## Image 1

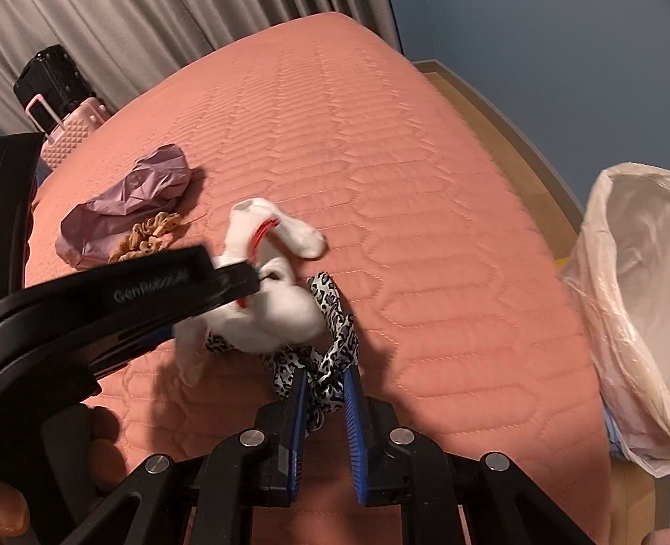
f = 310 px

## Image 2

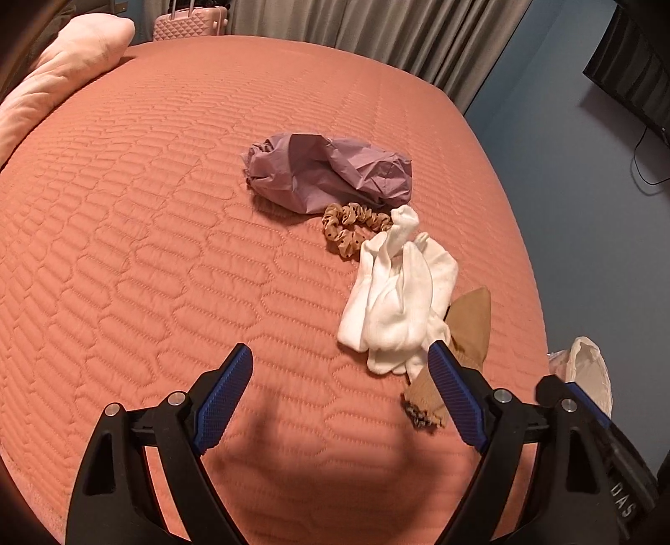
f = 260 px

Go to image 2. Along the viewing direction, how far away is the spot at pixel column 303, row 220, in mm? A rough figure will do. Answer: 240 millimeters.
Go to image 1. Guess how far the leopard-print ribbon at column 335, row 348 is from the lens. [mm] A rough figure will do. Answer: 134 millimeters.
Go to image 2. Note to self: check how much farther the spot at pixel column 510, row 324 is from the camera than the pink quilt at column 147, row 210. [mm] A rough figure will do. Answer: 55 millimeters.
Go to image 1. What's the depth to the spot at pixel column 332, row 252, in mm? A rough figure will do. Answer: 194 millimeters.
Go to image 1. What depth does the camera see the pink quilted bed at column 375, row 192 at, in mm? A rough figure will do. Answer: 214 millimeters.
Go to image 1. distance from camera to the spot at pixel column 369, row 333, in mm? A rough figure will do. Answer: 159 millimeters.
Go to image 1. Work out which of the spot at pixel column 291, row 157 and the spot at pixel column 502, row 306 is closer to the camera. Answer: The spot at pixel column 502, row 306.
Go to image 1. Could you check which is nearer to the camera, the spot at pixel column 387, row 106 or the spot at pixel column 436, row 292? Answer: The spot at pixel column 436, row 292.
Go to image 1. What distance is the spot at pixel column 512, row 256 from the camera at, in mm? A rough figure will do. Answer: 167 millimeters.
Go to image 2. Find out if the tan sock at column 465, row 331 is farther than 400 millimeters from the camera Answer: No.
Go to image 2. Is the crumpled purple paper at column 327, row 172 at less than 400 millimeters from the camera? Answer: Yes.
